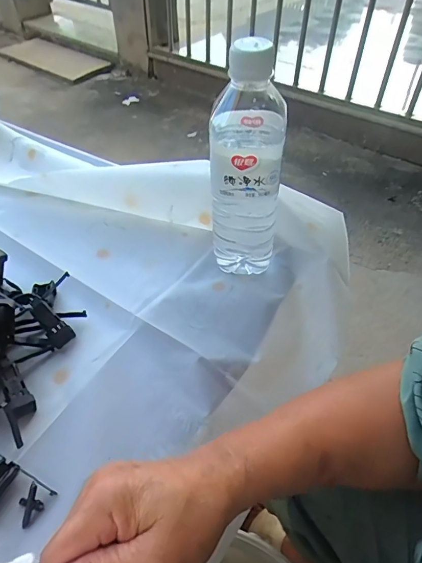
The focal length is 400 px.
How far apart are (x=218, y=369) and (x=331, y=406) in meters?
0.10

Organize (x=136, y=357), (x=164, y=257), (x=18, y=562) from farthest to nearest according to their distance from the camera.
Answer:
(x=164, y=257)
(x=136, y=357)
(x=18, y=562)

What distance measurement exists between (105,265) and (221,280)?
12.7 cm

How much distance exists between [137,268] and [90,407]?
15.5cm

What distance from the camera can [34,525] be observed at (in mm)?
274

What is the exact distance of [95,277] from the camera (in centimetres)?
41.6

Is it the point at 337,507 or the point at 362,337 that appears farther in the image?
the point at 362,337

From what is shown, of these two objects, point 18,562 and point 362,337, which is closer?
point 18,562

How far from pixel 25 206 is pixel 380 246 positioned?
104.5 cm

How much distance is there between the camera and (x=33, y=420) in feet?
1.06

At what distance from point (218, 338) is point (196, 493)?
0.525 ft

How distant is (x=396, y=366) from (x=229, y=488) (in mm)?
185

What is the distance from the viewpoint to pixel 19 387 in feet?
1.08

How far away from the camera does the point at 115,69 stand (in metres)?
2.23

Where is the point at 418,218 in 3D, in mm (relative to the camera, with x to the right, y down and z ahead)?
(680, -208, 1317)

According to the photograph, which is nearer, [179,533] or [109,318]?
[179,533]

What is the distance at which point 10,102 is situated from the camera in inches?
71.34

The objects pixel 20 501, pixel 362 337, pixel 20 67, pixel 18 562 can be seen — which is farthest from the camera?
pixel 20 67

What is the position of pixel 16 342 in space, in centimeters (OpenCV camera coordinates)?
(-17.6, 5.5, 36.0)

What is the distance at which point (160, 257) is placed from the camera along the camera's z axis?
1.444 feet

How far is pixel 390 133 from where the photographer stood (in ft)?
4.82

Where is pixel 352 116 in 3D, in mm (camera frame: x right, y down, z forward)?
(562, -655, 1593)

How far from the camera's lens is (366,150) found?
1601mm
